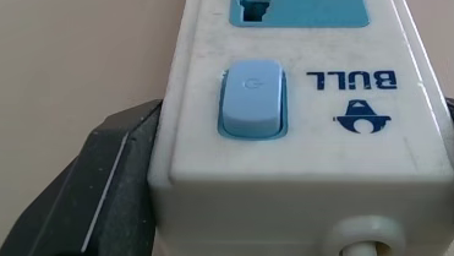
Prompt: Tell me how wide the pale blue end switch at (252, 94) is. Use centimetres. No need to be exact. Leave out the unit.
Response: 1

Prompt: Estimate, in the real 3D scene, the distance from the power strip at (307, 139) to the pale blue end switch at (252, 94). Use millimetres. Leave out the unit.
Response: 13

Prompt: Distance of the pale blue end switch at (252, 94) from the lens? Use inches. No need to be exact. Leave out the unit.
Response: 3

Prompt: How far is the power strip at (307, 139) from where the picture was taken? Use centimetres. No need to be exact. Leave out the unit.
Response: 9

